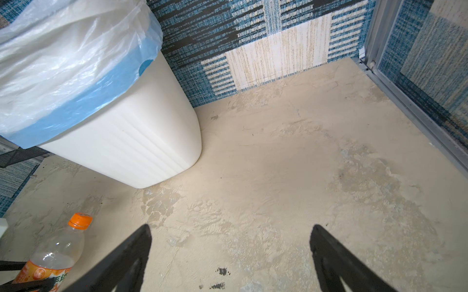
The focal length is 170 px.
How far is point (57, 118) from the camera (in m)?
0.197
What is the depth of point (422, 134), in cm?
26.9
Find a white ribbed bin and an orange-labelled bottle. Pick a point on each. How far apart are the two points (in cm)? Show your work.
White ribbed bin: at (137, 142), depth ≈ 26.9 cm
Orange-labelled bottle: at (57, 252), depth ≈ 27.1 cm
Difference in the image plane ≈ 21.6 cm
Depth difference = 27.1 - 26.9 = 0.2 cm
Total distance = sqrt(difference in the image plane^2 + depth difference^2) = sqrt(21.6^2 + 0.2^2) = 21.6 cm
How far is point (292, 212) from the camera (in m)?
0.266
